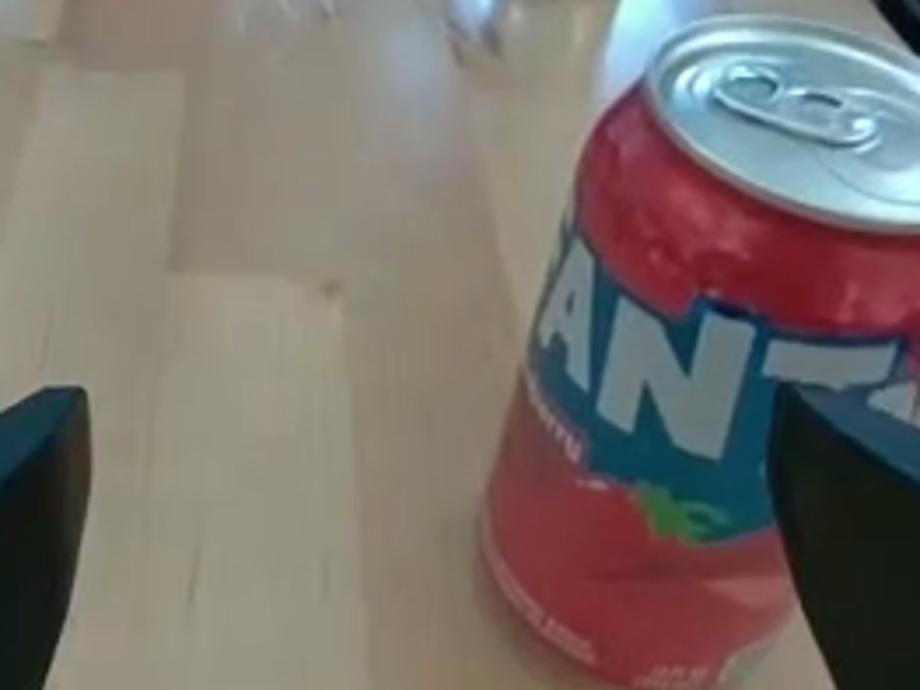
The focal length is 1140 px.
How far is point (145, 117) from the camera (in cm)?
36.3
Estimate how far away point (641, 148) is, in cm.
17.0
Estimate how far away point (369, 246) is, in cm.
32.5
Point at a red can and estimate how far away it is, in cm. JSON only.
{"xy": [781, 225], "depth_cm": 15.7}
